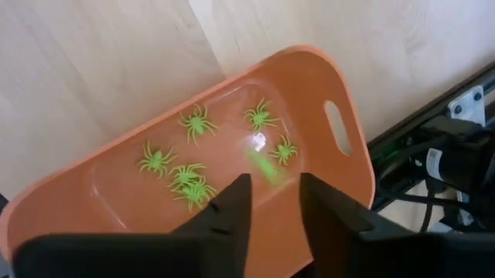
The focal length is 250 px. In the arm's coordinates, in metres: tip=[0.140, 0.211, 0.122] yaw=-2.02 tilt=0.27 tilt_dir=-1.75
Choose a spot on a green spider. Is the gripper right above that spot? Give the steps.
Green spider: at (196, 123)
Spot straight below the gripper: (222, 120)
Offset right in the image: about -0.023 m
Offset up in the image: about -0.001 m
Image right, in the arm's axes = (cos(yaw), sin(yaw)) = (cos(-2.02), sin(-2.02)) = (-0.434, -0.901)
Image up, in the arm's axes = (-sin(yaw), cos(yaw)) = (0.901, -0.434)
Move = offset right * image right + offset up * image up = -0.023 * (-0.434, -0.901) + (-0.001) * (0.901, -0.434) = (0.009, 0.021) m
Target = tip + move = (0.140, 0.211) + (0.009, 0.021) = (0.149, 0.232) m
Length of the move = sqrt(0.009^2 + 0.021^2) = 0.023 m
Lined up (within 0.02 m)? 0.023 >= 0.02, so no
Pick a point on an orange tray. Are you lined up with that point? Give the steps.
Orange tray: at (100, 197)
Spot straight below the gripper: (222, 120)
Offset right in the image: about -0.111 m
Offset up in the image: about -0.064 m
Image right, in the arm's axes = (cos(yaw), sin(yaw)) = (cos(-2.02), sin(-2.02)) = (-0.434, -0.901)
Image up, in the arm's axes = (-sin(yaw), cos(yaw)) = (0.901, -0.434)
Move = offset right * image right + offset up * image up = -0.111 * (-0.434, -0.901) + (-0.064) * (0.901, -0.434) = (-0.009, 0.128) m
Target = tip + move = (0.140, 0.211) + (-0.009, 0.128) = (0.131, 0.339) m
Length of the move = sqrt((-0.009)^2 + 0.128^2) = 0.128 m
Lined up (within 0.02 m)? 0.128 >= 0.02, so no
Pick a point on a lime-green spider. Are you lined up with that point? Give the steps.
Lime-green spider: at (286, 150)
Spot straight below the gripper: (222, 120)
Offset right in the image: about 0.066 m
Offset up in the image: about -0.036 m
Image right, in the arm's axes = (cos(yaw), sin(yaw)) = (cos(-2.02), sin(-2.02)) = (-0.434, -0.901)
Image up, in the arm's axes = (-sin(yaw), cos(yaw)) = (0.901, -0.434)
Move = offset right * image right + offset up * image up = 0.066 * (-0.434, -0.901) + (-0.036) * (0.901, -0.434) = (-0.061, -0.044) m
Target = tip + move = (0.140, 0.211) + (-0.061, -0.044) = (0.079, 0.167) m
Length of the move = sqrt((-0.061)^2 + (-0.044)^2) = 0.075 m
Lined up (within 0.02 m)? 0.075 >= 0.02, so no
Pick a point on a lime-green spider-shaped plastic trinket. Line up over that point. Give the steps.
Lime-green spider-shaped plastic trinket: at (198, 191)
Spot straight below the gripper: (222, 120)
Offset right in the image: about -0.026 m
Offset up in the image: about -0.069 m
Image right, in the arm's axes = (cos(yaw), sin(yaw)) = (cos(-2.02), sin(-2.02)) = (-0.434, -0.901)
Image up, in the arm's axes = (-sin(yaw), cos(yaw)) = (0.901, -0.434)
Move = offset right * image right + offset up * image up = -0.026 * (-0.434, -0.901) + (-0.069) * (0.901, -0.434) = (-0.051, 0.053) m
Target = tip + move = (0.140, 0.211) + (-0.051, 0.053) = (0.089, 0.264) m
Length of the move = sqrt((-0.051)^2 + 0.053^2) = 0.074 m
Lined up to begin with (within 0.02 m)? 0.074 >= 0.02, so no
